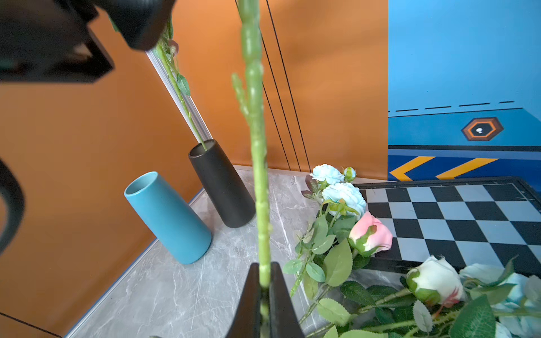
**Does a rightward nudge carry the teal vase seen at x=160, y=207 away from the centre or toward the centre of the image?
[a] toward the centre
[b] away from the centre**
[a]

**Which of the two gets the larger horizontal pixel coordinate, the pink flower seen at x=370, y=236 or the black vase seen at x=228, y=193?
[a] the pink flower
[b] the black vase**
[a]

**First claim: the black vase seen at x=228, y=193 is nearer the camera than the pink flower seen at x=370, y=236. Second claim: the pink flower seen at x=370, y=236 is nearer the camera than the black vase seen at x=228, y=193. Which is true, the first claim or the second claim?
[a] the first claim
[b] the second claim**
[b]

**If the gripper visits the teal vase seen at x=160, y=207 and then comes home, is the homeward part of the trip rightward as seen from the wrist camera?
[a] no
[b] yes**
[b]

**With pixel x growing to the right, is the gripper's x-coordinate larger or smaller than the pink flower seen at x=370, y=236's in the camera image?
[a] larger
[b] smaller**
[b]

